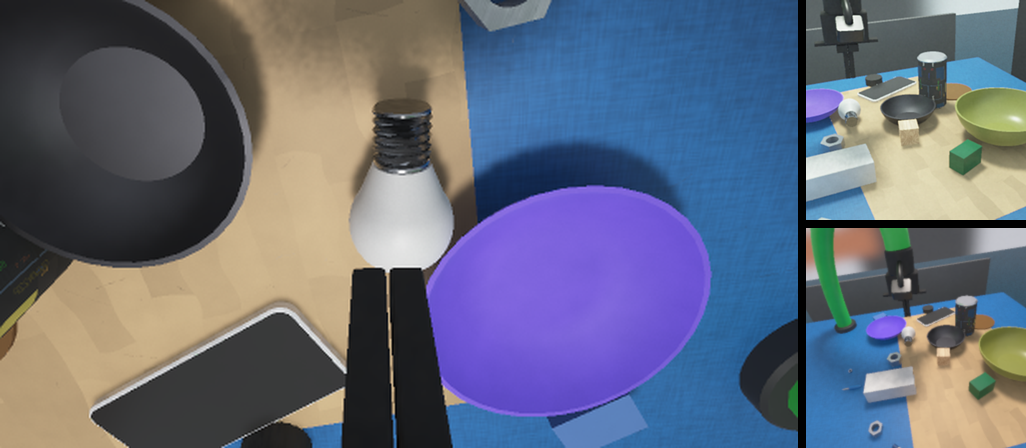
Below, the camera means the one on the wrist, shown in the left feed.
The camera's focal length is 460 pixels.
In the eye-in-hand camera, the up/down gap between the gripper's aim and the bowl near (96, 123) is 1.6 centimeters up.
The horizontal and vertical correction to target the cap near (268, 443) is 7.2 centimeters to the left and 19.6 centimeters down.
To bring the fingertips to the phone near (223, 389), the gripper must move 9.6 centimeters to the left, 15.4 centimeters down and 10.2 centimeters forward.
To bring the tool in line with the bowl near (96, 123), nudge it left.
